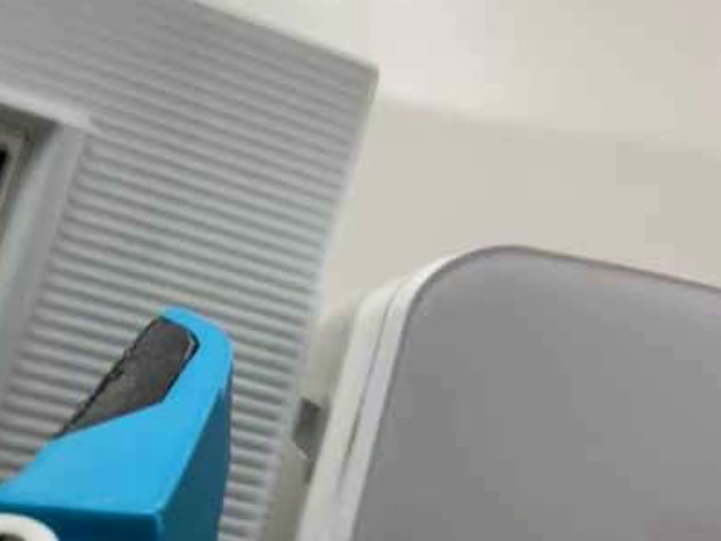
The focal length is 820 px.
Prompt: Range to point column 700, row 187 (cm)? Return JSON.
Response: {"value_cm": 48.9}

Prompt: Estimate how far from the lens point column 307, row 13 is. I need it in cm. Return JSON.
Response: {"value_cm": 44.8}

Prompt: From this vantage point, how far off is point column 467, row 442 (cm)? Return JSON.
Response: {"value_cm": 28.3}

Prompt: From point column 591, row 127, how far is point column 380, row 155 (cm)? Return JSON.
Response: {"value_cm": 12.5}

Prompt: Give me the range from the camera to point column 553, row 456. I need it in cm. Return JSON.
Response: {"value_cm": 29.3}

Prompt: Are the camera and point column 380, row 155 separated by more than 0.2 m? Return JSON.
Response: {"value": true}

